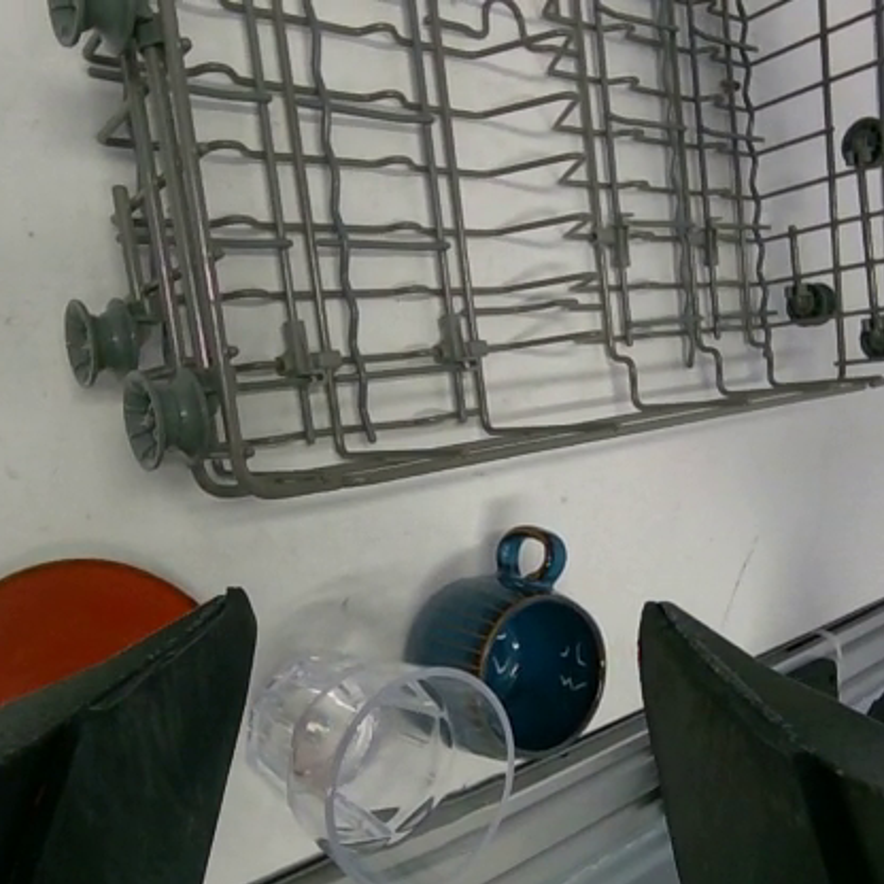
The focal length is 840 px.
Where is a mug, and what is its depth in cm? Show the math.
Position in the image: (549, 657)
Edge pixels: (462, 580), (600, 697)
Apparent size = sqrt((600 - 462)^2 + (697 - 580)^2) = 181 px
True size ≈ 8.7 cm
Depth = focal length * true size / apparent size = 840 * 8.7 / 181 = 40.4 cm
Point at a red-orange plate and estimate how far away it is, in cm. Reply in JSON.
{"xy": [47, 621], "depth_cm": 29.0}
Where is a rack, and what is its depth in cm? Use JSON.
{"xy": [434, 234], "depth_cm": 40.1}
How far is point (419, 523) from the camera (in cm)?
40.6
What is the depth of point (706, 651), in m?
0.114
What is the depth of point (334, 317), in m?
0.371
